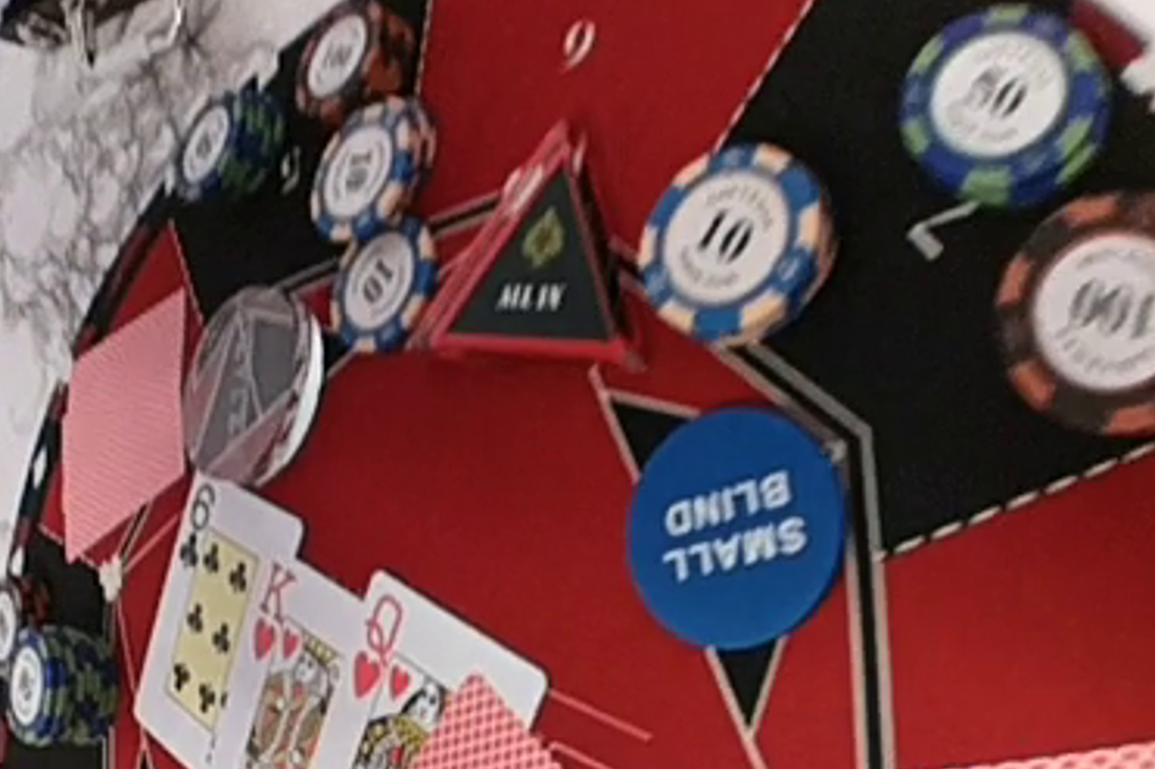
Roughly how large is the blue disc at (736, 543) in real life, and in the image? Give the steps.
Real span ≈ 4.8 cm
Opposite edges: (736, 409), (736, 649)
Span in pixels = 649 - 409 = 240 px
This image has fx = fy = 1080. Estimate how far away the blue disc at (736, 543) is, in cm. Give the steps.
Depth = focal length × real span / span in pixels = 1080 × 4.8 / 240 = 21.6 cm
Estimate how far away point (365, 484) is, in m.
0.280
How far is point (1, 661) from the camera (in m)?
0.367
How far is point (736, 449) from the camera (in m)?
0.215
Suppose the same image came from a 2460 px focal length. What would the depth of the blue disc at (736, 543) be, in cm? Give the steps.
Depth = focal length × real span / span in pixels = 2460 × 4.8 / 240 = 49.2 cm
